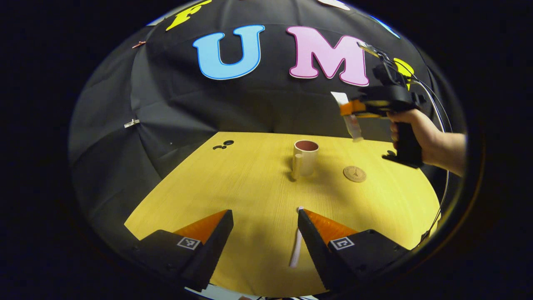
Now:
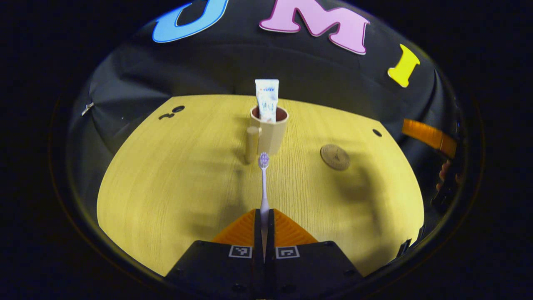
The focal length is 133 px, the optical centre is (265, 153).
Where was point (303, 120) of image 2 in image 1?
[329, 150]
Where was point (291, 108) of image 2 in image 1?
[319, 142]
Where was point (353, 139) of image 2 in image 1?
[368, 160]
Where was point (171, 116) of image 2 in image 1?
[223, 147]
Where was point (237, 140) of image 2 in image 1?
[283, 166]
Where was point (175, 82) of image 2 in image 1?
[221, 118]
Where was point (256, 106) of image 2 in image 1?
[297, 142]
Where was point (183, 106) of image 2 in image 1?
[232, 141]
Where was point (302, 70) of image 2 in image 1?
[324, 110]
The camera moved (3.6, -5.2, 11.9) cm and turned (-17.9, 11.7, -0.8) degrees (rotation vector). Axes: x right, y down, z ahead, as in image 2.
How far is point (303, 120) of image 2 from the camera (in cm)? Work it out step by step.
Same point in image 1: (329, 150)
Lens distortion: too large to triangulate
Depth by eye ≈ 41.1 cm
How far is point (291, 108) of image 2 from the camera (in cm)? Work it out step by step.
Same point in image 1: (319, 142)
Lens distortion: too large to triangulate
Depth by eye ≈ 46.0 cm
